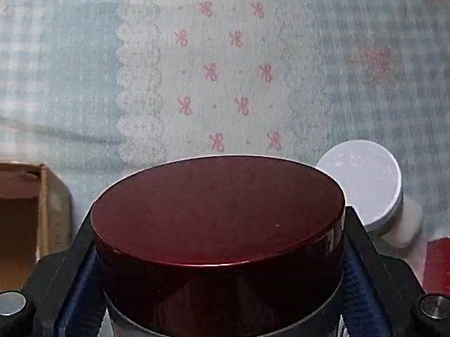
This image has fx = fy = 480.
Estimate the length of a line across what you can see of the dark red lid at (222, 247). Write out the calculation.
Real span ≈ 5.0 cm
Endpoints: (102, 262), (342, 234)
Span in pixels = √((342 - 102)² + (262 - 234)²) = 242 px
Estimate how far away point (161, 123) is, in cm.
38.1
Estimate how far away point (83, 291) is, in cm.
8.5
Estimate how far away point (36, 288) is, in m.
0.084
